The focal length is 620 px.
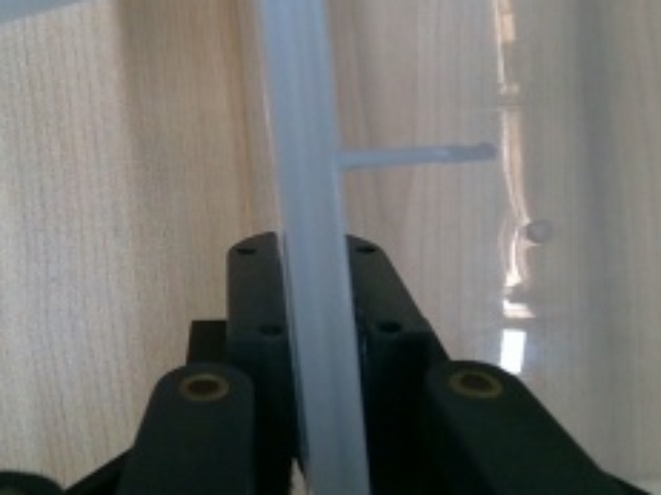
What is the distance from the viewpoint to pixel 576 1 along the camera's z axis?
0.529ft

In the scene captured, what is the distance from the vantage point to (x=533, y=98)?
0.162m

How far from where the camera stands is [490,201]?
0.533ft

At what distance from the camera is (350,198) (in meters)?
0.155

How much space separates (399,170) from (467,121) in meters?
0.021

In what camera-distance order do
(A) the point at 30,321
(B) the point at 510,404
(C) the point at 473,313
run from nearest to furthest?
1. (B) the point at 510,404
2. (A) the point at 30,321
3. (C) the point at 473,313

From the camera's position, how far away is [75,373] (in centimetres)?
14.7

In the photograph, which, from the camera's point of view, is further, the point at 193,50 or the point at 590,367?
the point at 590,367

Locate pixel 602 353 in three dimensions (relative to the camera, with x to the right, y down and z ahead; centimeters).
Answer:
(7.0, 2.8, 17.3)

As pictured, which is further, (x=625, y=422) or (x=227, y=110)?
(x=625, y=422)

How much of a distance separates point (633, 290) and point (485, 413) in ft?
0.406

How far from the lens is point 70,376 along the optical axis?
0.146m

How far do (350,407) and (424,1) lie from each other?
0.120 metres

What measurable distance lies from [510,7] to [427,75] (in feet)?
0.087

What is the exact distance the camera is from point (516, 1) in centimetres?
15.8

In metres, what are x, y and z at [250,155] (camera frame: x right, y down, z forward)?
(-0.020, -0.022, 0.150)

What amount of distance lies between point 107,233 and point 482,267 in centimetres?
9.4

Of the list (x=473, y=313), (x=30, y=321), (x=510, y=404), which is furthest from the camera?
(x=473, y=313)

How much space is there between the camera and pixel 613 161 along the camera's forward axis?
168mm

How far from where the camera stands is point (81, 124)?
0.461 ft

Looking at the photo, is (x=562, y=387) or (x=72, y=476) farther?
(x=562, y=387)

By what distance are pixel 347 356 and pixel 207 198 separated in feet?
0.313

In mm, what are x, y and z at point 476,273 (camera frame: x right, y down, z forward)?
(36, 6, 164)
